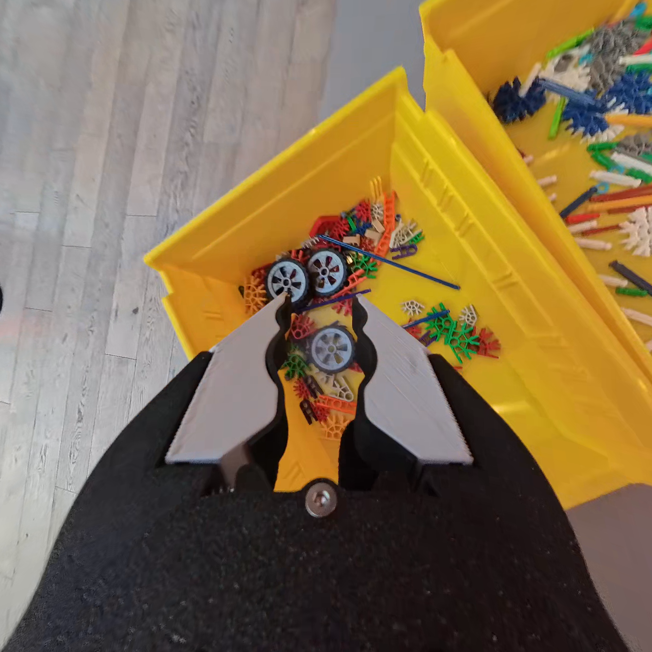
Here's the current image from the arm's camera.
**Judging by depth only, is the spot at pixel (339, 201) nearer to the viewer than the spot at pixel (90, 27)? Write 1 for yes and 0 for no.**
1

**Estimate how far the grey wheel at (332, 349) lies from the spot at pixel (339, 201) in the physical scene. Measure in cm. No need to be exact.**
13

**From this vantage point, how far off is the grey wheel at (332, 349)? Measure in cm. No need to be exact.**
26

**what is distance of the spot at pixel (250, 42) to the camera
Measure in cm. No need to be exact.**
110

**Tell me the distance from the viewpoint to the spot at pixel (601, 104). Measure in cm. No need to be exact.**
21

